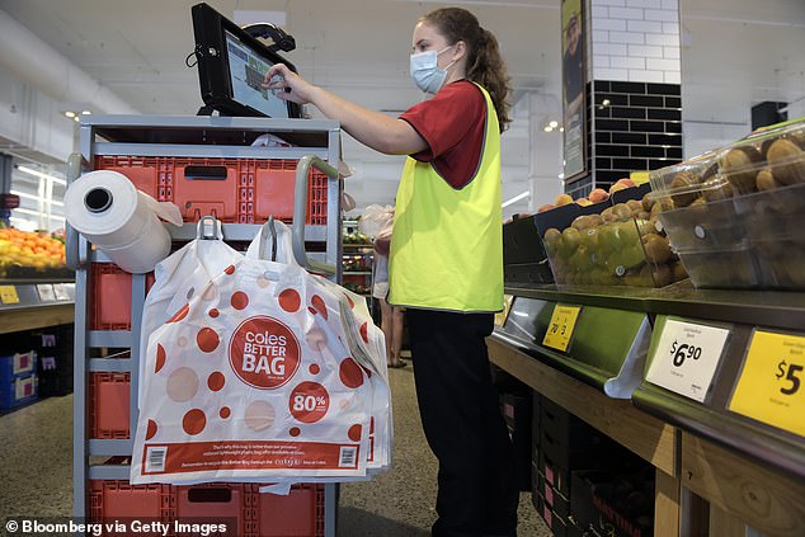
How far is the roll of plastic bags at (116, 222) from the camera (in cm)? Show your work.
Endpoints: (66, 190), (171, 250)
True size: about 23.8 cm
Size in the image = sqrt((171 - 66)^2 + (250 - 190)^2) = 121 px
Focal length: about 550 px
Depth = focal length * true size / size in the image = 550 * 23.8 / 121 = 108.2 cm
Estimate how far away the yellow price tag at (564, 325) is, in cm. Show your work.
Endpoints: (568, 305), (553, 350)
True size: about 13.0 cm
Size in the image = sqrt((568 - 553)^2 + (350 - 305)^2) = 47 px
Depth = focal length * true size / size in the image = 550 * 13.0 / 47 = 152.1 cm
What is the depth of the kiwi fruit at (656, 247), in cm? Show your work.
Endpoints: (657, 234), (657, 265)
True size: about 7.2 cm
Size in the image = 265 - 234 = 31 px
Depth = focal length * true size / size in the image = 550 * 7.2 / 31 = 127.7 cm
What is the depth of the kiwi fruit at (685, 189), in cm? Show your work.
Endpoints: (683, 171), (683, 207)
True size: about 7.0 cm
Size in the image = 207 - 171 = 36 px
Depth = focal length * true size / size in the image = 550 * 7.0 / 36 = 106.9 cm
